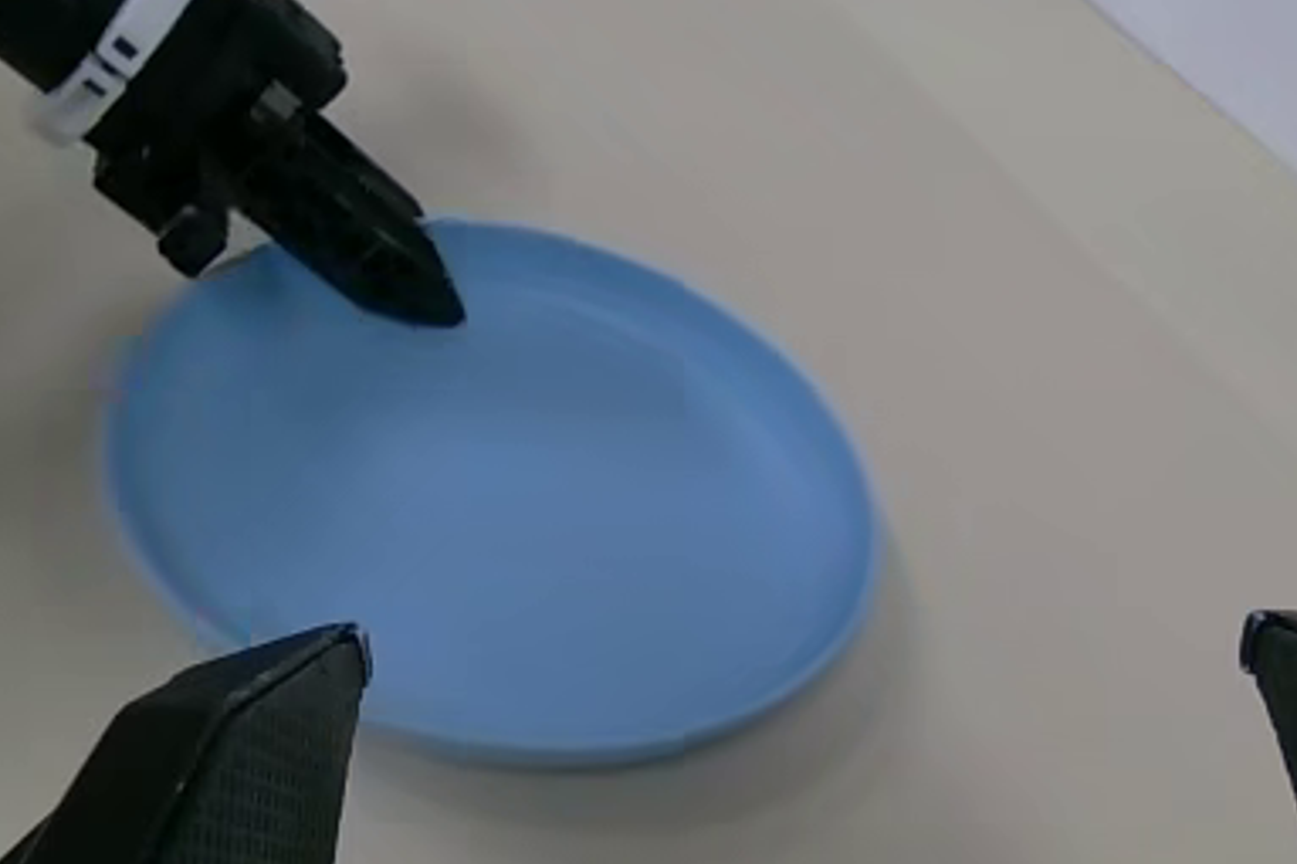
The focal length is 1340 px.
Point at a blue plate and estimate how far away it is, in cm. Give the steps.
Position in the image: (584, 503)
Edge pixels: (126, 362), (862, 618)
Span in pixels = √((862 - 126)² + (618 - 362)²) = 779 px
Actual span ≈ 18.7 cm
Distance = focal length × actual span / span in pixels = 1340 × 18.7 / 779 = 32.2 cm
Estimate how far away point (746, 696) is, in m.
0.303
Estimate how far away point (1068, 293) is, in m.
0.492
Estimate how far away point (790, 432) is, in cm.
37.9
